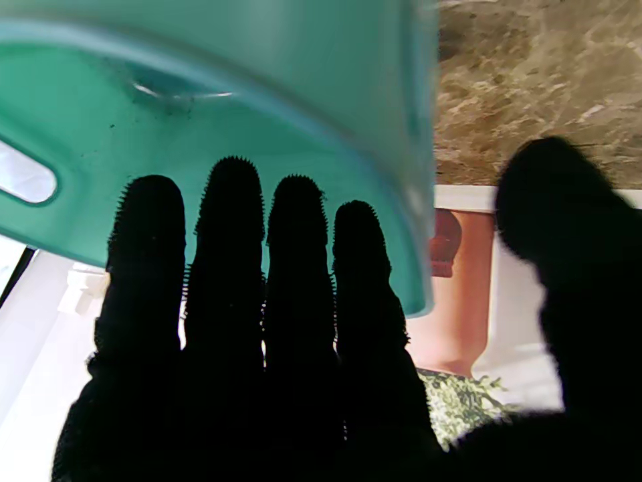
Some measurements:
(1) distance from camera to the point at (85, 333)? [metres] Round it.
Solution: 0.47 m
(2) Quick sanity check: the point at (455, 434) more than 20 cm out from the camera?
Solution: yes
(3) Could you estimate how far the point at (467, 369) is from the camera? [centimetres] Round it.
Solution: 33 cm
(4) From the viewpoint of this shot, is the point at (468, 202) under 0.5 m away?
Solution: yes
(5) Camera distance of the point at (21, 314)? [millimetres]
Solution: 520 mm
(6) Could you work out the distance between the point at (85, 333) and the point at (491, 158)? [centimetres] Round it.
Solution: 52 cm
